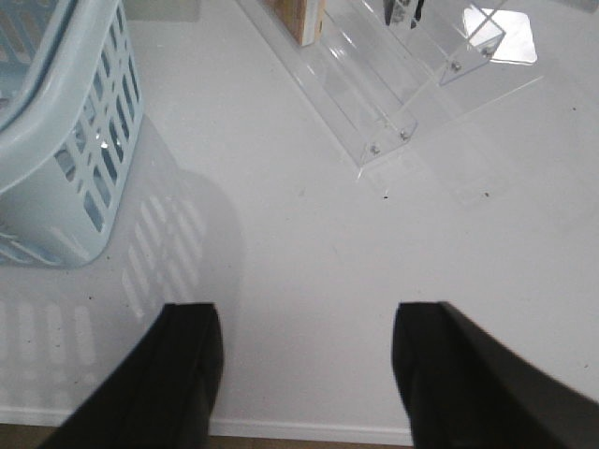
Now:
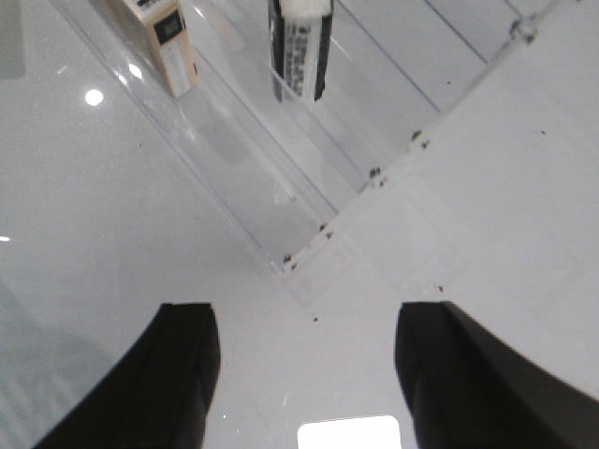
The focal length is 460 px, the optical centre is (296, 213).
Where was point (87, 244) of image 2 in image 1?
[224, 125]
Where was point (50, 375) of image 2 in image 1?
[183, 200]
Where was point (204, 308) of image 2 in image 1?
on the gripper
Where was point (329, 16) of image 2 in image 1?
out of view
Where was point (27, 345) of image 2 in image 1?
[171, 179]
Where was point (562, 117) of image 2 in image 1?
[592, 103]
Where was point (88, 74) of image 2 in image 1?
[242, 26]
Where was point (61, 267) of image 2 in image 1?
[203, 136]
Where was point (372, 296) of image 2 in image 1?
[430, 194]
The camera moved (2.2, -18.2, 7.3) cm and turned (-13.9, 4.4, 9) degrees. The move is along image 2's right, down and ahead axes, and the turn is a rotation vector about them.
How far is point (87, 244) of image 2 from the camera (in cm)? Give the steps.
Match in image 1: (224, 125)
Lens distortion: small
Without the rotation = (224, 125) rotated by (13.9, -4.4, -9) degrees = (157, 16)
Shift in y = 16 - 244 = -228 px
Pixels from centre = 16 - 213 = -197 px
Depth = (focal length * move down - pixels from centre * move ahead) / shift = (460 * (-18.2) - (-197) * 7.3) / (-228) = (-8372 - (-1438.1)) / (-228) = -6933.9 / (-228) = 30.4 cm
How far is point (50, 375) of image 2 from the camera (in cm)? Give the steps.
Match in image 1: (183, 200)
Lens distortion: small
Without the rotation = (183, 200) rotated by (13.9, -4.4, -9) degrees = (131, 106)
Shift in y = 106 - 375 = -269 px
Pixels from centre = 106 - 213 = -107 px
Depth = (focal length * move down - pixels from centre * move ahead) / shift = (460 * (-18.2) - (-107) * 7.3) / (-269) = (-8372 - (-781.1)) / (-269) = -7590.9 / (-269) = 28.2 cm
